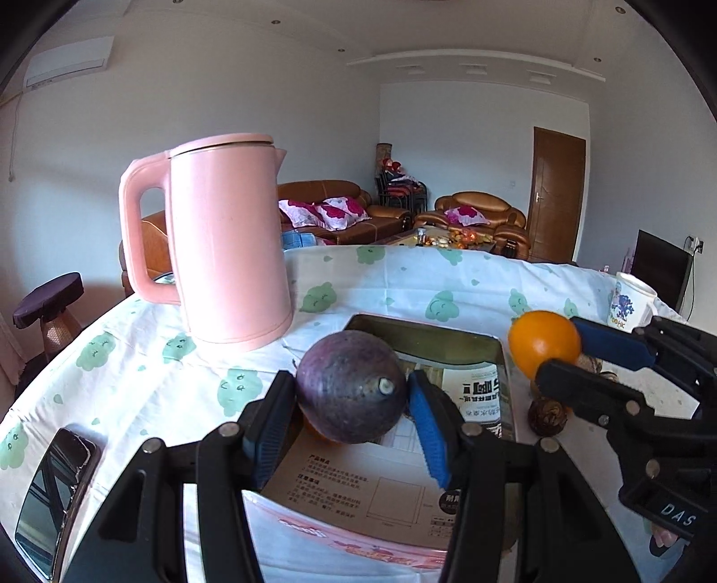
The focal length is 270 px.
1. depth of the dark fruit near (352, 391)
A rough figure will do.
Its depth is about 10 centimetres.
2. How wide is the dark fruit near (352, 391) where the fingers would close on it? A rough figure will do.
It's about 4 centimetres across.
